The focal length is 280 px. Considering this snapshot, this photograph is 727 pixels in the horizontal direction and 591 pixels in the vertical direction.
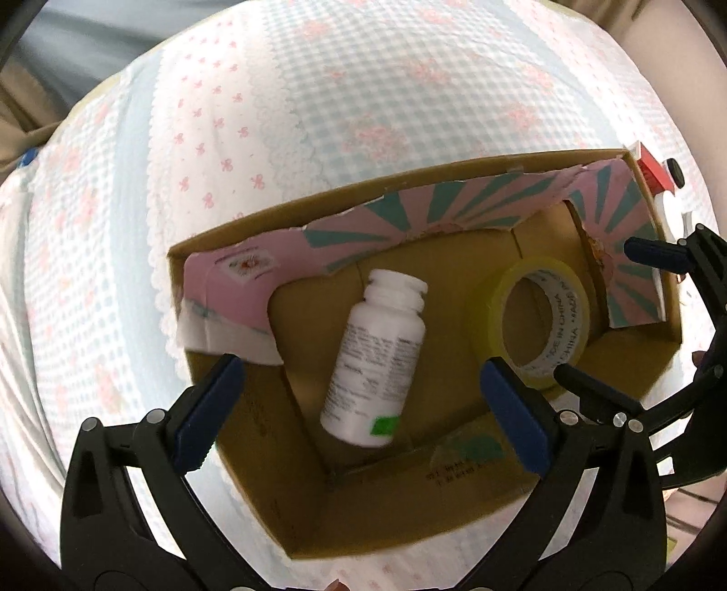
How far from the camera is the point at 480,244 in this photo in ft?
0.682

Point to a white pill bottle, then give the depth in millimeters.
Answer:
[377,359], 153 millimeters

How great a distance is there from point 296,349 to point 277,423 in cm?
5.8

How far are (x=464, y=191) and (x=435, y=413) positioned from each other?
0.516 feet

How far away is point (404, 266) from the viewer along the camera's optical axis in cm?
20.3

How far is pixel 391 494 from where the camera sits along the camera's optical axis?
0.132 m

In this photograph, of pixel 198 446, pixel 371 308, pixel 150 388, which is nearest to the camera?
pixel 198 446

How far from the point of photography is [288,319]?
0.197 metres

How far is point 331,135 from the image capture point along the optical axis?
22.0 centimetres

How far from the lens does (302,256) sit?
154mm

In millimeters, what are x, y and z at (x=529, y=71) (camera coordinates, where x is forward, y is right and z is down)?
(241, 218, -278)

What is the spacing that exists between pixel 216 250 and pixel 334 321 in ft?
0.338

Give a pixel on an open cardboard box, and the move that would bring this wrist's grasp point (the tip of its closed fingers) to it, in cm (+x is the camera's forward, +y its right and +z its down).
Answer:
[409,500], offset (-0.9, 2.6, 9.1)

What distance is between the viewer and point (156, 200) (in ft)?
0.678

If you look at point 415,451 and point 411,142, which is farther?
point 411,142

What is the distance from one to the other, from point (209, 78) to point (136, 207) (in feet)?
0.573

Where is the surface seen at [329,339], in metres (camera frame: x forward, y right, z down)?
(0.197, -0.025, 0.042)

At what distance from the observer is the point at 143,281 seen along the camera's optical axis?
197mm

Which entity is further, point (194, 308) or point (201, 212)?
point (201, 212)

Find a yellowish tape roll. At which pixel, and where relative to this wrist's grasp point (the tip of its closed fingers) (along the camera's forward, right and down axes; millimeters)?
(570, 332), offset (45, 165, 6)
